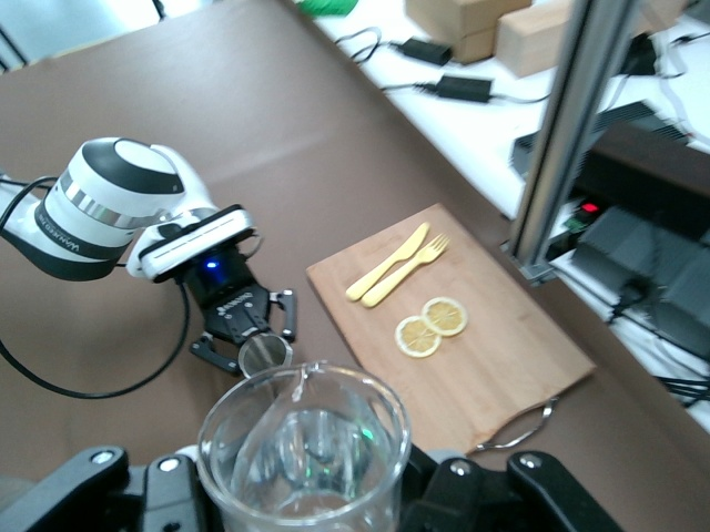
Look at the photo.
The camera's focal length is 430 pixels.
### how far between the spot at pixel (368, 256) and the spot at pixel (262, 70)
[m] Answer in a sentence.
The actual distance between the spot at pixel (368, 256) and the spot at pixel (262, 70) is close to 0.646 metres.

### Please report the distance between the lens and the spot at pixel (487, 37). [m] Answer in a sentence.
From the lens, the spot at pixel (487, 37) is about 0.915 metres away.

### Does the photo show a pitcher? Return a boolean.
true

